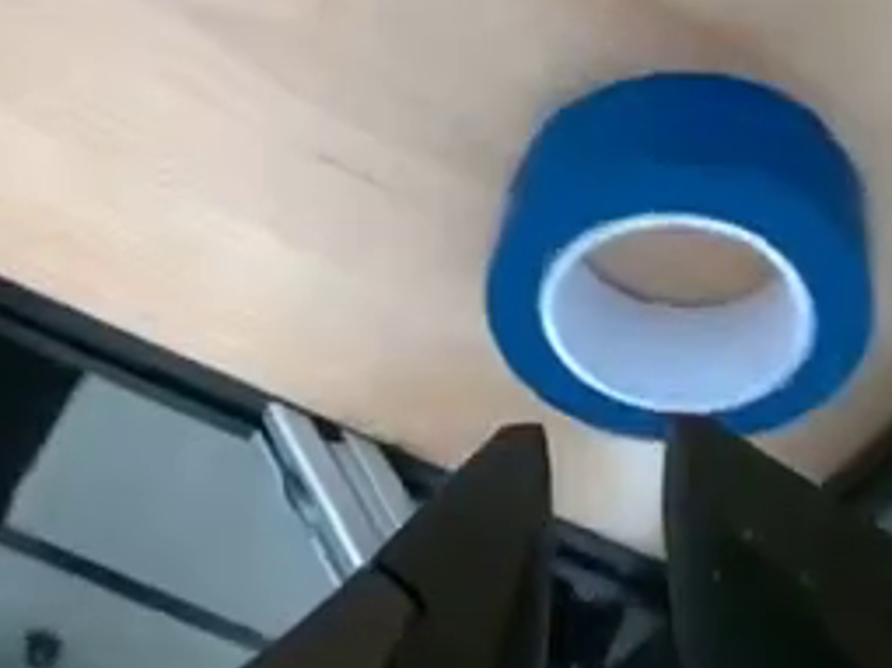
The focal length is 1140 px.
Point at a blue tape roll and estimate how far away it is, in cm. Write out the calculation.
Position in the image: (676, 152)
Opposite edges: (493, 261), (867, 247)
Size in pixels = √((867 - 493)² + (261 - 247)²) = 374 px
Real size ≈ 5.6 cm
Distance = focal length · real size / size in pixels = 1140 · 5.6 / 374 = 17.1 cm
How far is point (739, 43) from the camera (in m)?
0.17
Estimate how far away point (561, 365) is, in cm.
18.6
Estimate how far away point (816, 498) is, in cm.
8.4
